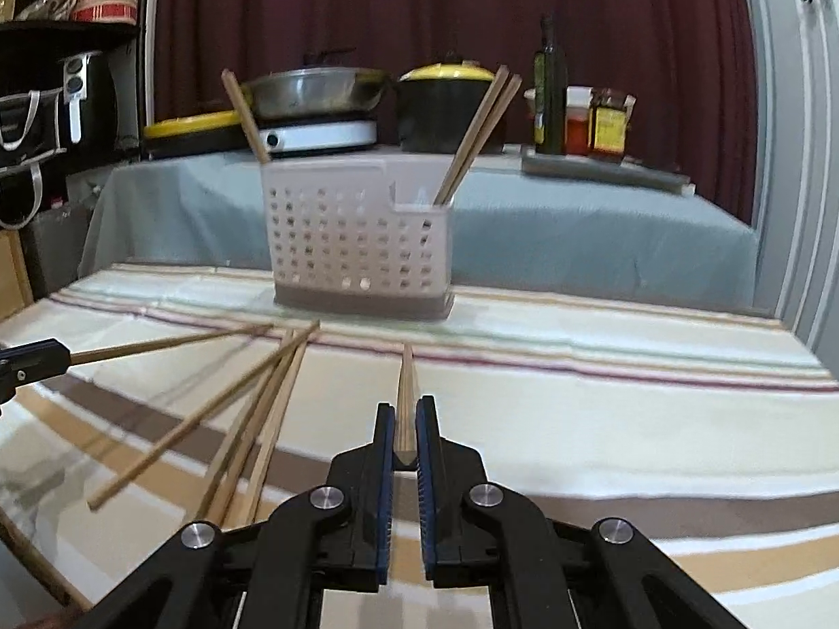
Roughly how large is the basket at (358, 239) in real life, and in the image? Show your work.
Real span ≈ 14.8 cm
Edges: (355, 157), (358, 314)
Span in pixels = √((358 − 355)² + (314 − 157)²) = 157 px
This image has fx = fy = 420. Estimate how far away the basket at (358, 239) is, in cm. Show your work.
Distance = focal length × real span ÷ span in pixels = 420 × 14.8 ÷ 157 = 39.6 cm
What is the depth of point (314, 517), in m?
0.07
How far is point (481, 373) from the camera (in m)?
0.31
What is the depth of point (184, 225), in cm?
72.5
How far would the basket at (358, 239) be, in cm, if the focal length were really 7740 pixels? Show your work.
Distance = focal length × real span ÷ span in pixels = 7740 × 14.8 ÷ 157 = 729.6 cm
